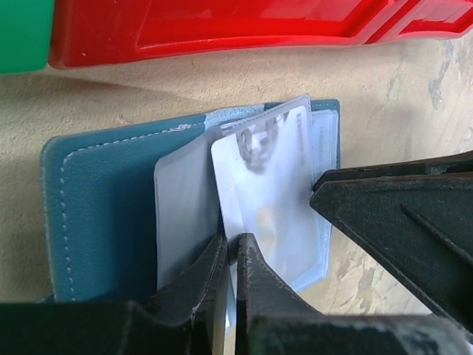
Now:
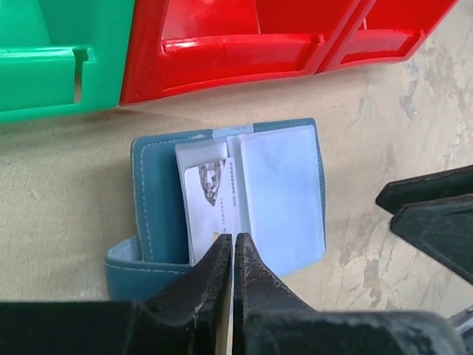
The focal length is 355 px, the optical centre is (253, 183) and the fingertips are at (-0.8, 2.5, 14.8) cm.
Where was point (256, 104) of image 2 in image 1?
[271, 75]
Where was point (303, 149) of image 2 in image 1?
[321, 140]
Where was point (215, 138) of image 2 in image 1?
[208, 127]
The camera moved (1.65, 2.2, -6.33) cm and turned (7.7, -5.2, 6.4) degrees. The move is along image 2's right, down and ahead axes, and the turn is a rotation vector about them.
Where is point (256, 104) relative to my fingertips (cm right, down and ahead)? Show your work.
Same point in image 1: (271, 75)
Lens distortion: small
Corrected for the turn = (271, 75) rotated by (-7.7, 5.2, -6.4) degrees = (293, 122)
Parallax in x = 293 − 256 = 37 px
Pixels from centre = 293 − 253 = 40 px
Depth = (focal length × move right − pixels from centre × move ahead) / parallax = (355 × 1.65 − 40 × (-6.33)) / 37 = (585.75 − (-253.2)) / 37 = 838.95 / 37 = 22.7 cm
Right of the camera = (x − centre x) × depth / focal length = (256 − 253) × 22.7 / 355 = 0.2 cm
Down from the camera = (y − centre y) × depth / focal length = (104 − 183) × 22.7 / 355 = -5.1 cm
Offset = (right, down, depth) − fingertips = (0.2, -5.1, 22.7) − (-0.8, 2.5, 14.8) = (1.0, -7.6, 7.9) cm
If I closed now, would that point be between the fingertips? no
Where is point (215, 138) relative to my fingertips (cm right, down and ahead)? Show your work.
Same point in image 1: (208, 127)
Lens distortion: small
Corrected for the turn = (208, 127) rotated by (-7.7, 5.2, -6.4) degrees = (238, 179)
Parallax in y = 179 − 138 = 41 px
Pixels from centre = 179 − 183 = -4 px
Depth = (focal length × move down − pixels from centre × move ahead) / parallax = (355 × 2.2 − (-4) × (-6.33)) / 41 = (781 − 25.32) / 41 = 755.68 / 41 = 18.4 cm
Right of the camera = (x − centre x) × depth / focal length = (215 − 253) × 18.4 / 355 = -2.0 cm
Down from the camera = (y − centre y) × depth / focal length = (138 − 183) × 18.4 / 355 = -2.3 cm
Offset = (right, down, depth) − fingertips = (-2.0, -2.3, 18.4) − (-0.8, 2.5, 14.8) = (-1.2, -4.8, 3.6) cm
If I closed now, would that point be between the fingertips? no
